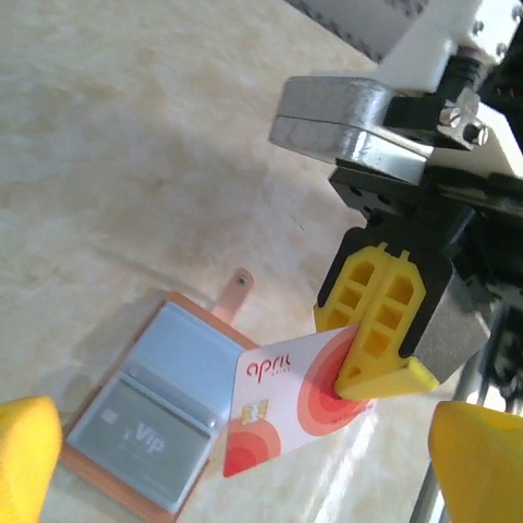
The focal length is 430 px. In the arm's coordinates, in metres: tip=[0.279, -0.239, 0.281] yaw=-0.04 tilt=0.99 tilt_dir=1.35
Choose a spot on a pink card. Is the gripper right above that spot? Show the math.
Pink card: pixel (286, 403)
Going straight down, the gripper lands at: (149, 476)
Error right in the image: about 0.034 m
Error up in the image: about 0.017 m
Image right, in the arm's axes = (cos(yaw), sin(yaw)) = (cos(-0.04), sin(-0.04)) = (0.999, -0.040)
Image up, in the arm's axes = (-sin(yaw), cos(yaw)) = (0.040, 0.999)
Move = error right * image right + error up * image up = 0.034 * (0.999, -0.040) + 0.017 * (0.040, 0.999) = (0.035, 0.016) m
Target = tip + move = (0.279, -0.239) + (0.035, 0.016) = (0.314, -0.223) m
Length of the move = sqrt(0.035^2 + 0.016^2) = 0.038 m
Lined up (within 0.02 m)? 0.038 >= 0.02, so no
